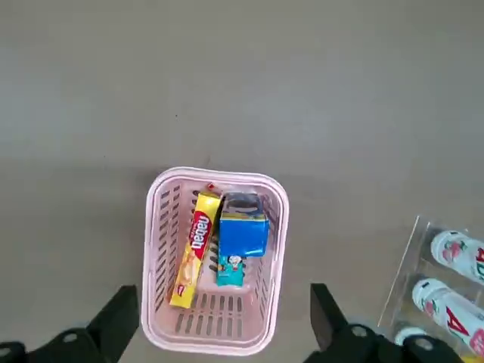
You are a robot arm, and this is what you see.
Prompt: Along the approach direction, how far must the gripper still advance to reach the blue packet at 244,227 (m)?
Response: 0.233

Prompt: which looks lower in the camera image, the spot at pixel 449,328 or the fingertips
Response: The spot at pixel 449,328.

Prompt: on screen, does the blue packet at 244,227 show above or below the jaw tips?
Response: Above.

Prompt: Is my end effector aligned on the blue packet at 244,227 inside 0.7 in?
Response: Nope.

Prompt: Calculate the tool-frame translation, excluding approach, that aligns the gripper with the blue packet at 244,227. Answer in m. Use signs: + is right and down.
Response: [0.010, 0.032]

